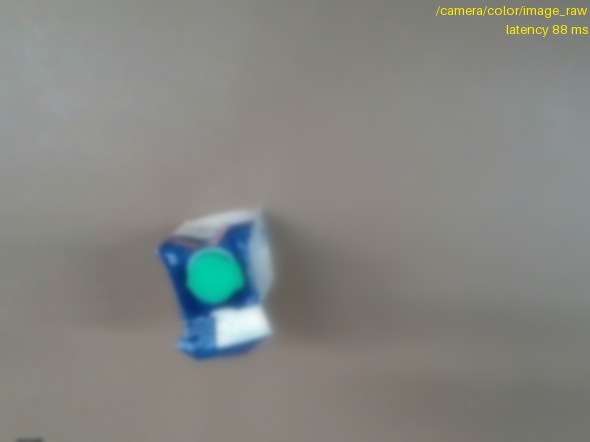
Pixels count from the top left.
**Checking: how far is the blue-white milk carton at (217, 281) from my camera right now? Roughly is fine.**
364 mm

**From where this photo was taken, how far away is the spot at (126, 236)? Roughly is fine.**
554 mm

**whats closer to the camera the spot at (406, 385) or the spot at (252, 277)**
the spot at (252, 277)

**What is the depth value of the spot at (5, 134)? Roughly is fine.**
543 mm

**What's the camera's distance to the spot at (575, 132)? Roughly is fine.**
556 mm

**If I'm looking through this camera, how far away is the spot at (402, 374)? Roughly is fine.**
574 mm

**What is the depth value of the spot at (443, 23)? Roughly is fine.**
545 mm

